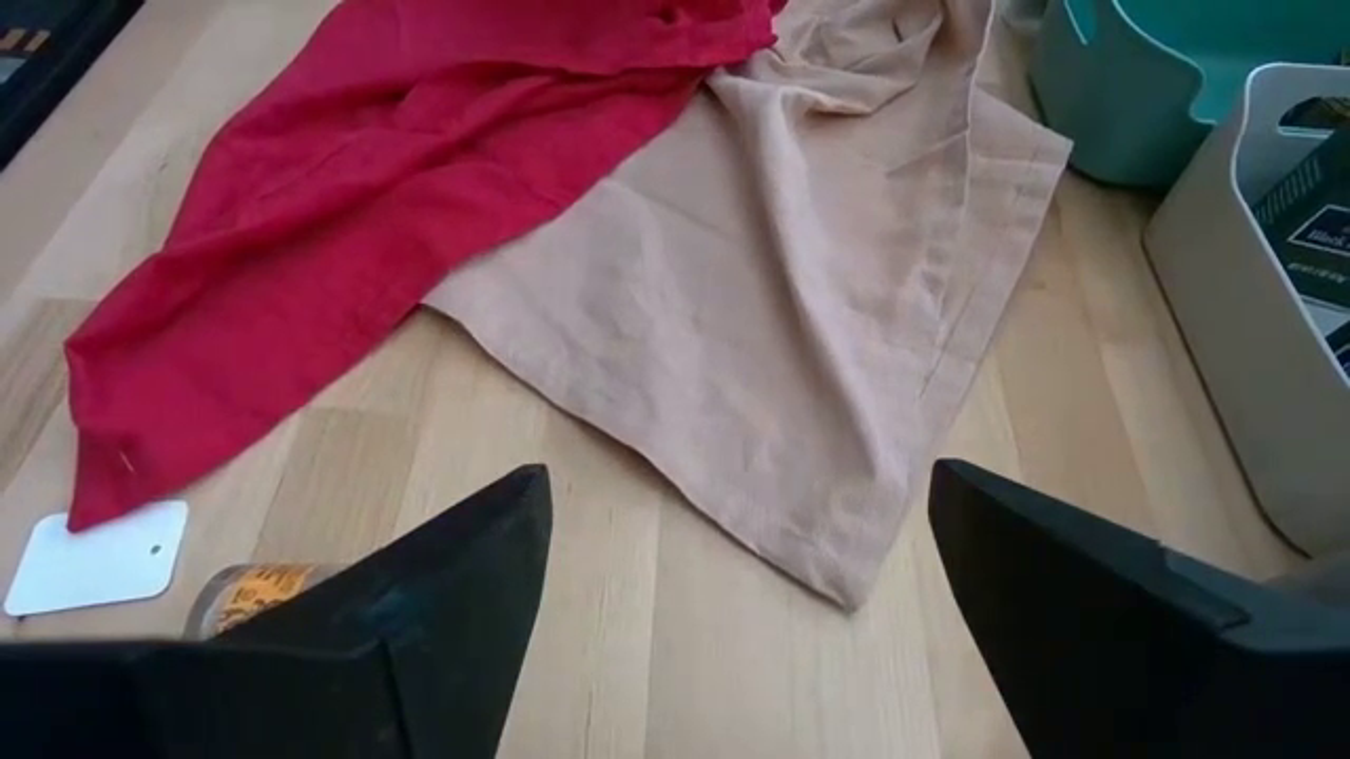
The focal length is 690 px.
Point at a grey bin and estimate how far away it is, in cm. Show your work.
Pixel: (1277, 382)
Endpoints: (1247, 79), (1247, 477)
Size in pixels = 477 − 79 = 398 px
Real size ≈ 16.1 cm
Distance from the camera = focal length × real size ÷ size in pixels = 690 × 16.1 ÷ 398 = 27.9 cm
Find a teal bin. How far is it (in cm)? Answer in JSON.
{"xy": [1142, 62], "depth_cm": 29.7}
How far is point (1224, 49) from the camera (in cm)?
40.8
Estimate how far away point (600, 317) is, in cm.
29.5
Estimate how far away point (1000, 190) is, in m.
0.337
